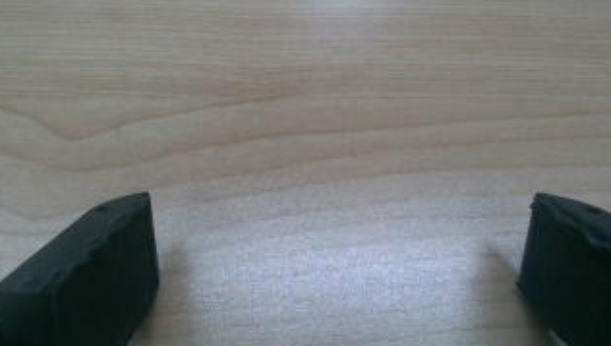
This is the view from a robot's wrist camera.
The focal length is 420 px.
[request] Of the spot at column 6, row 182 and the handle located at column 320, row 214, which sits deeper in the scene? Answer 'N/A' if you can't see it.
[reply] N/A
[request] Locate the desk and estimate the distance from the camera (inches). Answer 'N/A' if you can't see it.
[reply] column 358, row 16, 6.7in
